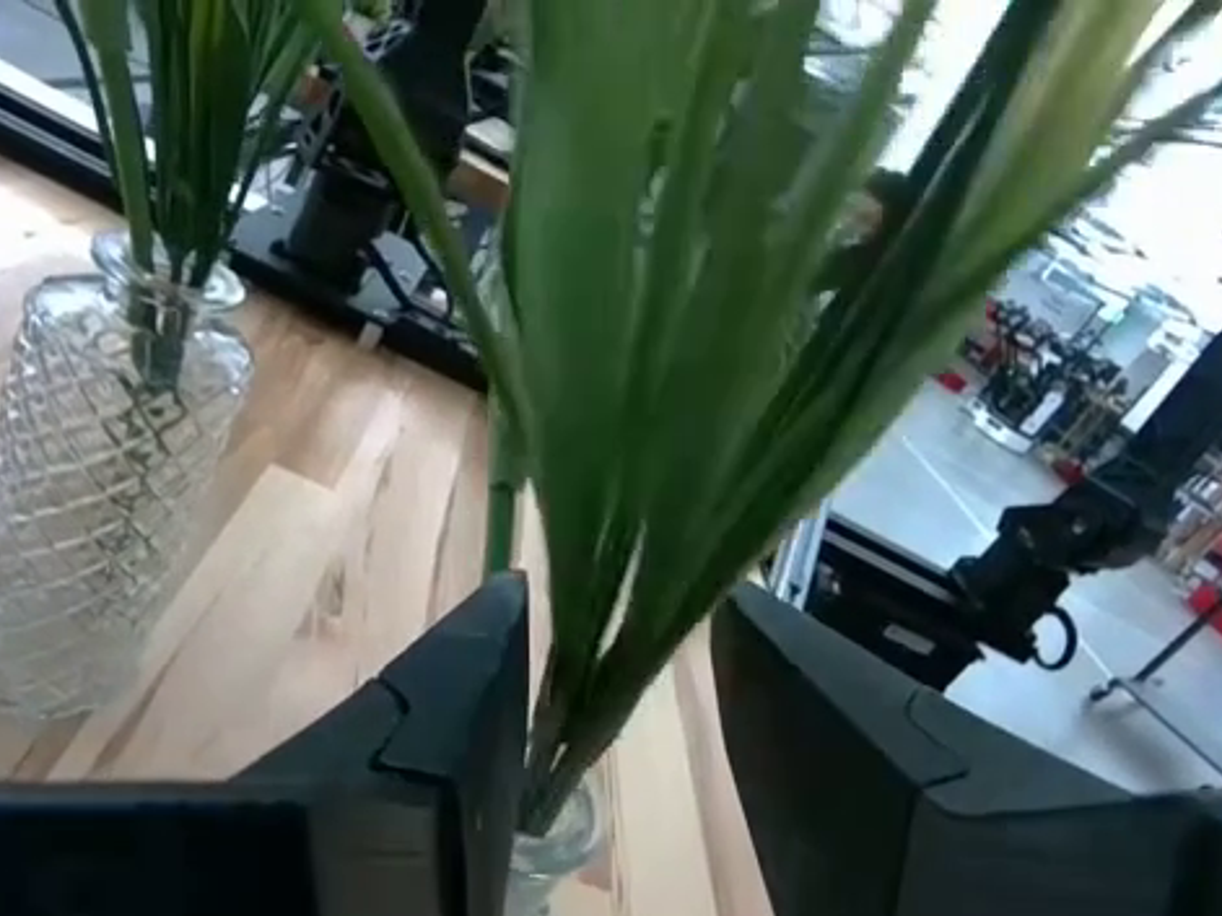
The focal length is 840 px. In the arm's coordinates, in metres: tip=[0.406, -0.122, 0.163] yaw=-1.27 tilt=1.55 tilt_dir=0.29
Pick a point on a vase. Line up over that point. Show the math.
Vase: at (125, 380)
Going straight down, the gripper lands at: (632, 620)
Error right in the picture ≈ -0.101 m
Error up in the picture ≈ 0.098 m
Picture right, in the arm's axes = (cos(yaw), sin(yaw)) = (cos(-1.27), sin(-1.27)) = (0.296, -0.955)
Picture up, in the arm's axes = (-sin(yaw), cos(yaw)) = (0.955, 0.296)
Move = error right · picture right + error up · picture up = -0.101 · (0.296, -0.955) + 0.098 · (0.955, 0.296) = (0.064, 0.125) m
New position = tip + move = (0.406, -0.122) + (0.064, 0.125) = (0.470, 0.003) m
Length of the move = √(0.064² + 0.125²) = 0.140 m
Lined up to begin with (within 0.02 m)? 0.140 ≥ 0.02, so no
